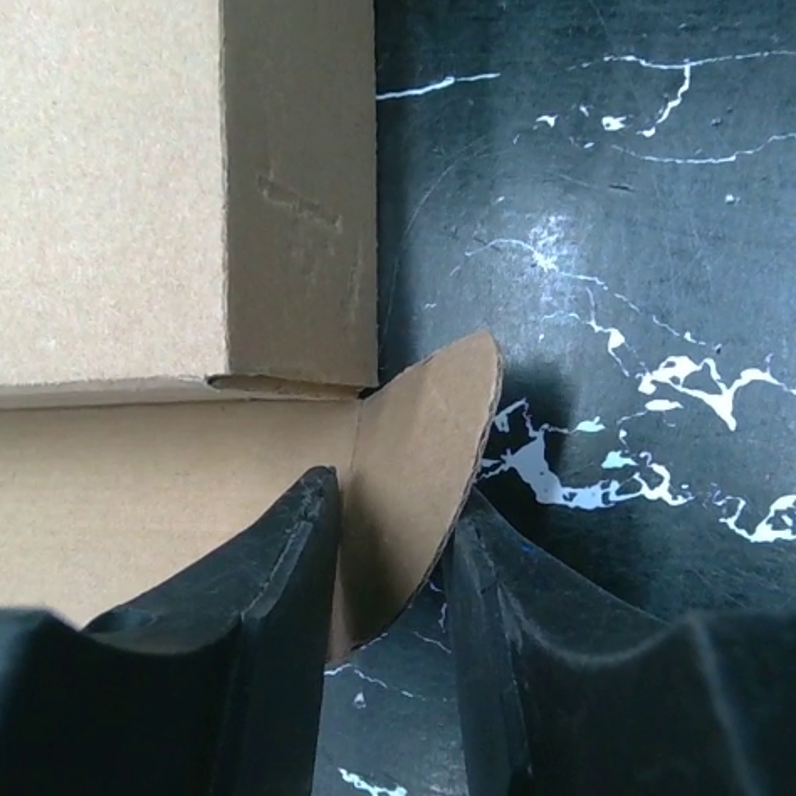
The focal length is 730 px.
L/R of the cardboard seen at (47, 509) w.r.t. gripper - left
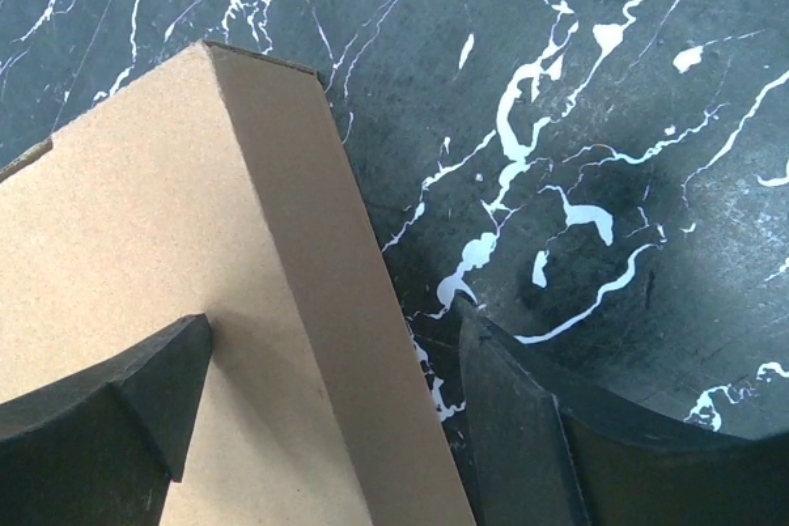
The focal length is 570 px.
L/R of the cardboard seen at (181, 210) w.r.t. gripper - left
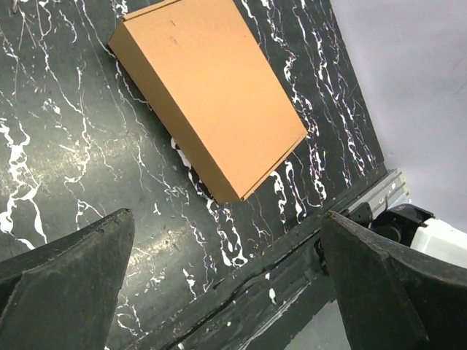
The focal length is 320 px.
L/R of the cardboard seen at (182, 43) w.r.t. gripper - left
